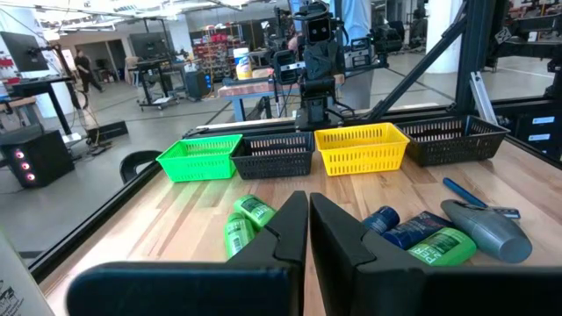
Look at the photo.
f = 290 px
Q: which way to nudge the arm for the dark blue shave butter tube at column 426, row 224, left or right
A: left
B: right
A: B
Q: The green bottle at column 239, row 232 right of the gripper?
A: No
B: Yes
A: A
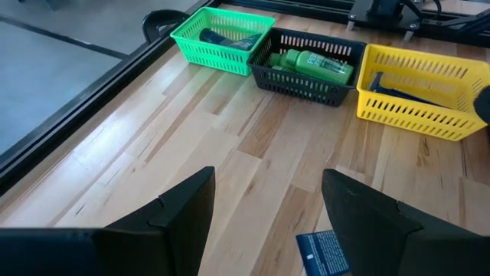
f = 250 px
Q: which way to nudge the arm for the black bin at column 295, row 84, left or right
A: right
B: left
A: A
